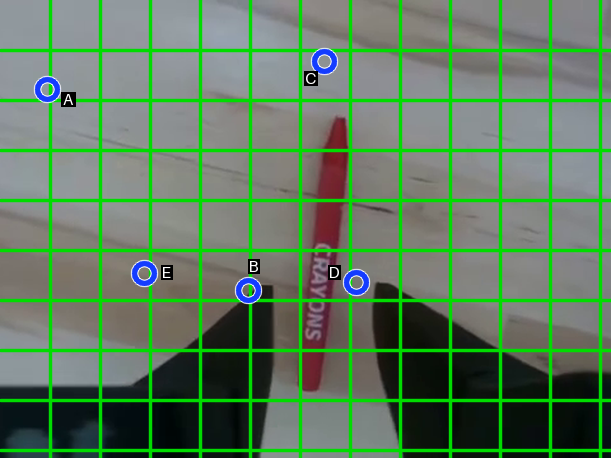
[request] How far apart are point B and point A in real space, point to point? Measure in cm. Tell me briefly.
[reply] About 9.0 centimetres apart.
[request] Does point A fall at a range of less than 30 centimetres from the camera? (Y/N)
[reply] Y
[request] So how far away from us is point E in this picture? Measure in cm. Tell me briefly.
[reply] Roughly 13.6 centimetres from the viewpoint.
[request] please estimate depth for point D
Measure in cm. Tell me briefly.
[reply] Close to 13.8 centimetres.
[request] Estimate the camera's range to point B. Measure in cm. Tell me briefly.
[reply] The depth is 13.8 centimetres.
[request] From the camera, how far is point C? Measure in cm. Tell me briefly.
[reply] It's roughly 12.6 centimetres from the lens.
